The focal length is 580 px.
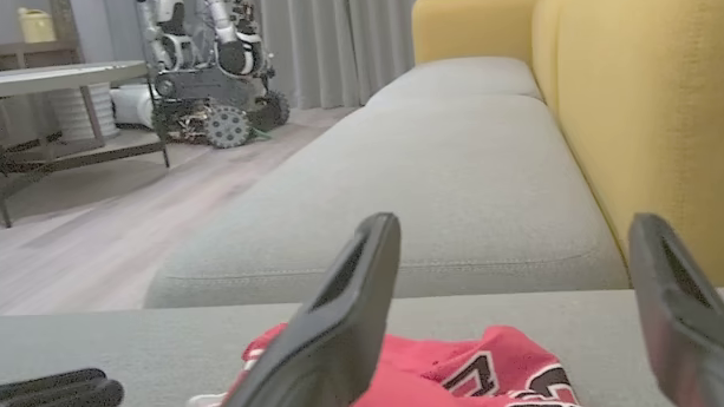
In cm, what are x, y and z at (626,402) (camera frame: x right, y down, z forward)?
(14.7, 11.4, 30.7)

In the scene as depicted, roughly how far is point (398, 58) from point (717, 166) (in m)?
3.415

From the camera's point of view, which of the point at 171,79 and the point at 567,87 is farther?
the point at 171,79

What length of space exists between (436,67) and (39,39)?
1910mm

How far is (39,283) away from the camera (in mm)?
1665

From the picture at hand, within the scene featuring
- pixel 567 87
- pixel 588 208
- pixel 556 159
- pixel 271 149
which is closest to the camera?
pixel 588 208

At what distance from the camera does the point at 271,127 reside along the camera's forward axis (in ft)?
10.820

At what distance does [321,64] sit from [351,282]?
393.2 cm

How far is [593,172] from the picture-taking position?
2.901ft

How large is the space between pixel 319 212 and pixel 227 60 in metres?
2.511

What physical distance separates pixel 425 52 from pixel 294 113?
1171 millimetres

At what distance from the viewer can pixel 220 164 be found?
8.903 ft

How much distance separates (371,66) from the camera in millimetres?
3847

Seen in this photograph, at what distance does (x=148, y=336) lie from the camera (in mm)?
497

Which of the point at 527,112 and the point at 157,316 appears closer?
the point at 157,316

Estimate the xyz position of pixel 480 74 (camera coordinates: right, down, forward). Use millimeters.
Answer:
(424, -471, 2082)

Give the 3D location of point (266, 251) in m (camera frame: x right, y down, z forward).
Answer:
(-0.105, 0.055, 0.717)

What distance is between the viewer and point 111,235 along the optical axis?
196.1 cm

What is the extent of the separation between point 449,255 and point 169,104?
2.884 metres

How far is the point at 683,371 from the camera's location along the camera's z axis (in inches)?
2.89

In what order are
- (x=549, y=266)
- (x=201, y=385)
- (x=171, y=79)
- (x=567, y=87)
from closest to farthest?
(x=201, y=385)
(x=549, y=266)
(x=567, y=87)
(x=171, y=79)

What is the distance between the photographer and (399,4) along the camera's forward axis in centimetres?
368.1

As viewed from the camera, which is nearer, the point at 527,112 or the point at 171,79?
the point at 527,112
